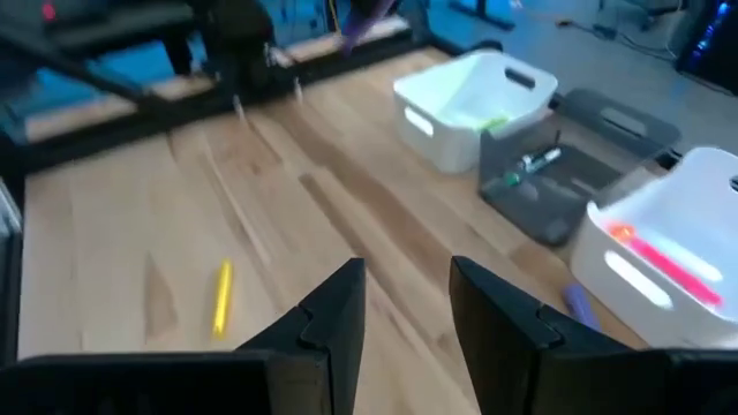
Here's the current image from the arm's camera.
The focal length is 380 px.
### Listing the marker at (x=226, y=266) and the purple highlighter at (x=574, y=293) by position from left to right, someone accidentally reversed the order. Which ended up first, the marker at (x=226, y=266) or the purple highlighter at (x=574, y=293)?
the purple highlighter

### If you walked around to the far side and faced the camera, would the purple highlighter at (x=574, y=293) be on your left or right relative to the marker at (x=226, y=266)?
left

